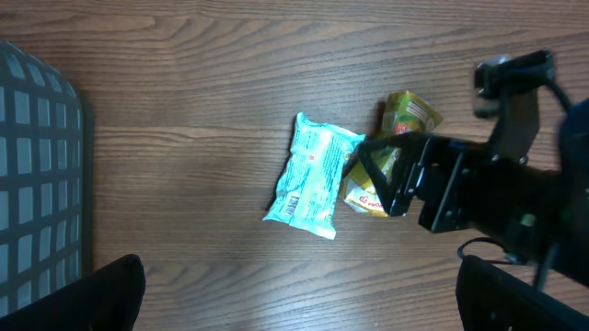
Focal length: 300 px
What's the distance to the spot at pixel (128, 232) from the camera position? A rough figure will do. 345 mm
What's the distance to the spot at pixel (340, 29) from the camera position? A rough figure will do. 348 mm
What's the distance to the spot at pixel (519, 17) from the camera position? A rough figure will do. 362 mm
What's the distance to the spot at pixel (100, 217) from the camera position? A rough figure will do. 342 mm
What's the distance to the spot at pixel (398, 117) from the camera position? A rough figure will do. 299 mm
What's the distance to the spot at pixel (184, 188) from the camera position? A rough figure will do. 346 mm
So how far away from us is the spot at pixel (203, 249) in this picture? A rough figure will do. 352 mm
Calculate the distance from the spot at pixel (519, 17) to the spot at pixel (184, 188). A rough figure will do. 455 mm
